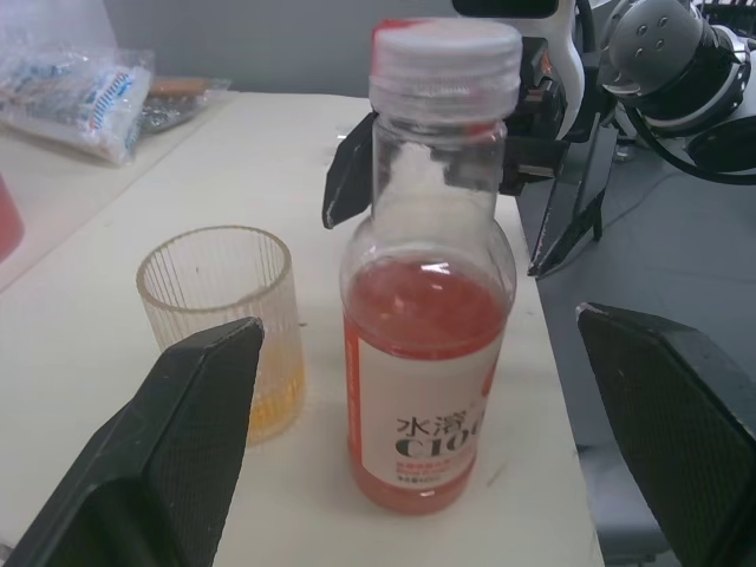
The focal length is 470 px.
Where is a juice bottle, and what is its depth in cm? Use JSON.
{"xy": [447, 97], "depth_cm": 11.5}
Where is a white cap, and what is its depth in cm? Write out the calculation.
Location: (442, 70)
Opposite edges: (371, 70), (519, 70)
Size in pixels = 519 - 371 = 148 px
True size ≈ 3.8 cm
Depth = focal length × true size / size in pixels = 470 × 3.8 / 148 = 12.1 cm
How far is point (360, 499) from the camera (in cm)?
22.0
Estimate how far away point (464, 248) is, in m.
0.152
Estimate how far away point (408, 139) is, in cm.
12.6
